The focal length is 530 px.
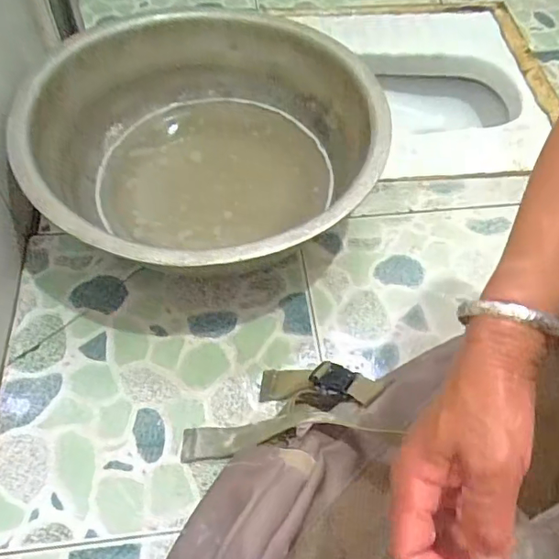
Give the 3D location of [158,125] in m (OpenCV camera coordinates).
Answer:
(-0.145, -0.184, 0.631)

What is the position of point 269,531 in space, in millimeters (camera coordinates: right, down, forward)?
(-6, 160, 335)

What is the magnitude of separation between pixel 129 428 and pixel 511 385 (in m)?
0.310

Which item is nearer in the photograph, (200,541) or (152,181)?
(200,541)

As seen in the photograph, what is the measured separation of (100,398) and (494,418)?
33.0 centimetres

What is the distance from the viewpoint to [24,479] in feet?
1.345

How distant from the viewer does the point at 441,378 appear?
0.438 metres

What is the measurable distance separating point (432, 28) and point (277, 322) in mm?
582

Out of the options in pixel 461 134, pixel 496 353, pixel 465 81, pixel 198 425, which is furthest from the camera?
pixel 465 81

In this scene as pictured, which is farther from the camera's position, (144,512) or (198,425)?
(198,425)

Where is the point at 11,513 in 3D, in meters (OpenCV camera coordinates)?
(-0.199, 0.174, 0.395)

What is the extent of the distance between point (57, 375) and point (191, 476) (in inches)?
5.92

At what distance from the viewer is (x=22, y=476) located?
411mm

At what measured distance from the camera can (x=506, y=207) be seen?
59.3 centimetres

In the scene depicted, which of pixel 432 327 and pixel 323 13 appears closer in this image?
pixel 432 327

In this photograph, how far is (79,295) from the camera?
0.510m

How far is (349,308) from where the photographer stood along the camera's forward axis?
1.694 feet

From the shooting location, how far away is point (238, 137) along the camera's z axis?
0.626m

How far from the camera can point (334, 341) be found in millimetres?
490

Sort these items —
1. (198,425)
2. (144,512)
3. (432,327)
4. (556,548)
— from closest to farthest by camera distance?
(556,548)
(144,512)
(198,425)
(432,327)

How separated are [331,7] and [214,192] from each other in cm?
46.3

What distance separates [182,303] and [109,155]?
217mm

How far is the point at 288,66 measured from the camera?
613 millimetres
